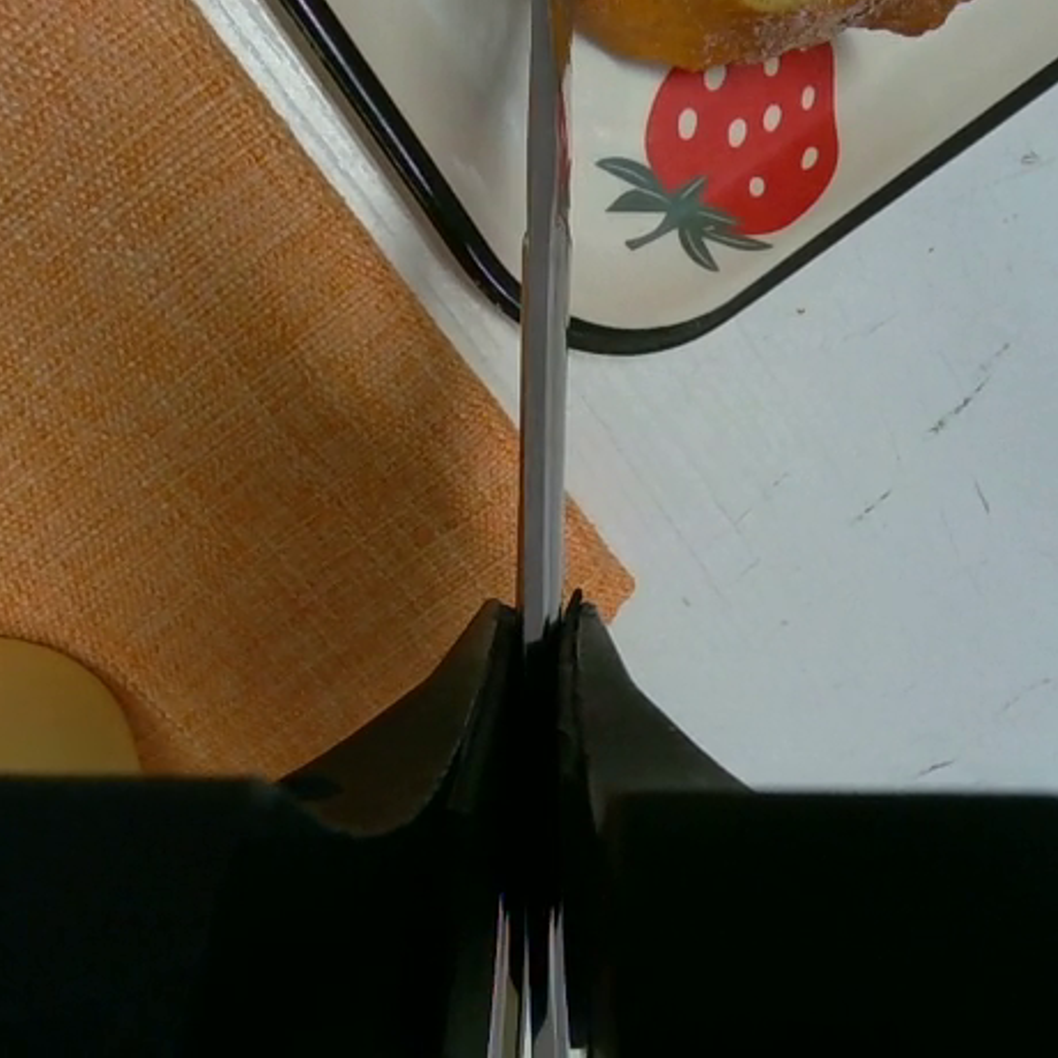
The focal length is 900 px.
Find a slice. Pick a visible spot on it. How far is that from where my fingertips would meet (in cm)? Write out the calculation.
Where the fingertips would meet: at (542, 620), depth: about 14.9 cm
Slice: at (668, 10), depth: about 17.6 cm
Ahead = object depth - fingertip depth = 17.6 - 14.9 = 2.7 cm
Right of the fingertips: about 2.4 cm
Down from the fingertips: about -11.7 cm
Total distance = sqrt(ahead^2 + right^2 + down^2) = sqrt(2.7^2 + 2.4^2 + (-11.7)^2) = 12.2 cm
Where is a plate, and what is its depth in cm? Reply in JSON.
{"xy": [721, 178], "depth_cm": 21.1}
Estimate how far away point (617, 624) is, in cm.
25.1
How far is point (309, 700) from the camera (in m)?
0.22
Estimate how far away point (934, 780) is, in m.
0.31
